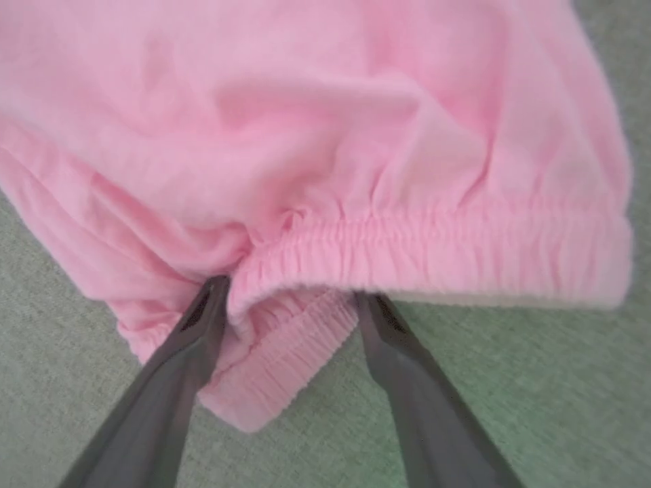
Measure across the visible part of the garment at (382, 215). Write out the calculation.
True size ≈ 16.7 cm
Endpoints: (21, 215), (624, 215)
Size in pixels = 624 − 21 = 603 px
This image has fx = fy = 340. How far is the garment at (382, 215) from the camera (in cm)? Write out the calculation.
Depth = focal length × true size ÷ size in pixels = 340 × 16.7 ÷ 603 = 9.4 cm
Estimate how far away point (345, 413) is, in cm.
9.7
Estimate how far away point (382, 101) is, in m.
0.082
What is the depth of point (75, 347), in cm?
11.4
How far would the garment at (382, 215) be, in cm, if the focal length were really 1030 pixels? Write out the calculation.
Depth = focal length × true size ÷ size in pixels = 1030 × 16.7 ÷ 603 = 28.5 cm
